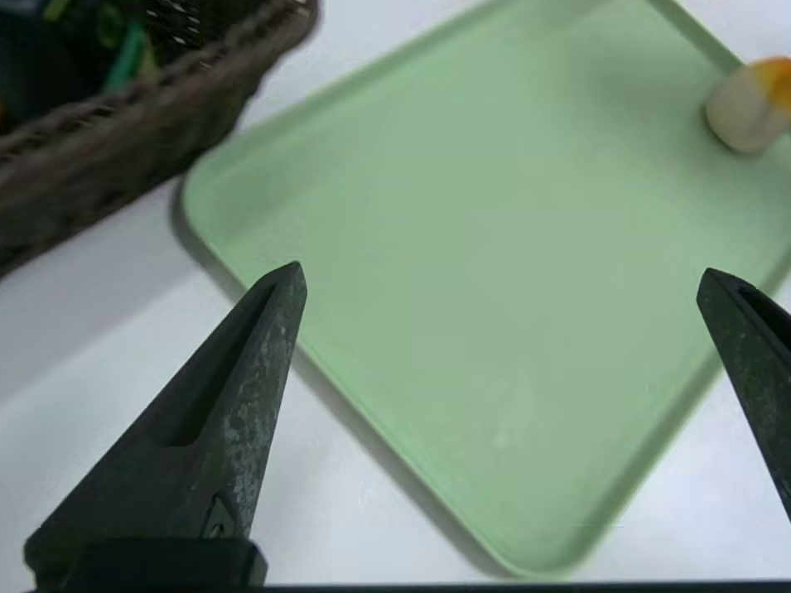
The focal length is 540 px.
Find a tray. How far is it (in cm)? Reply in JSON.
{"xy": [474, 246], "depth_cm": 29.8}
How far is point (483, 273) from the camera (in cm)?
29.4
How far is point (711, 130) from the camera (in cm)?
37.8
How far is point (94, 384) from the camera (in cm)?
23.0
